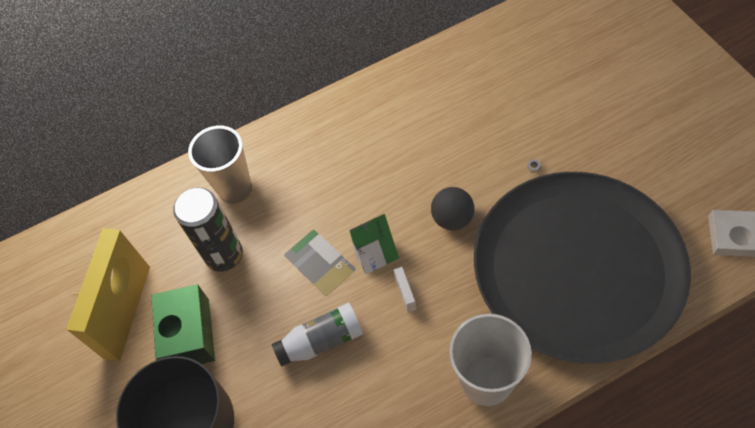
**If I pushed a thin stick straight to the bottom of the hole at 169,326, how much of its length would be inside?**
2.2 cm

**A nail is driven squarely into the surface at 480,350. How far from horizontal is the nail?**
7 deg

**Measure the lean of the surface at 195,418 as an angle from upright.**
90 deg

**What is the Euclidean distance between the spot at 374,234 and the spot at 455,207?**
10.8 cm

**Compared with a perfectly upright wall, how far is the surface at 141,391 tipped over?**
1 deg

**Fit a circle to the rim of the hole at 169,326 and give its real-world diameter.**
2.9 cm

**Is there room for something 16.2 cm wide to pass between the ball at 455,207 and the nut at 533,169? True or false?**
false

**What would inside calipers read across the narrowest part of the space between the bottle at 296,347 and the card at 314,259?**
3.6 cm

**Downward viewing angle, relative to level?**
60 deg

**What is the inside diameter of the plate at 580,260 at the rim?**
25.5 cm

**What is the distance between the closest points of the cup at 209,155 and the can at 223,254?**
4.2 cm

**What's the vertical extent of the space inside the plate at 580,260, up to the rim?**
1.8 cm

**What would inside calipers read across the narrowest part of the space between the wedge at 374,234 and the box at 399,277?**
2.3 cm

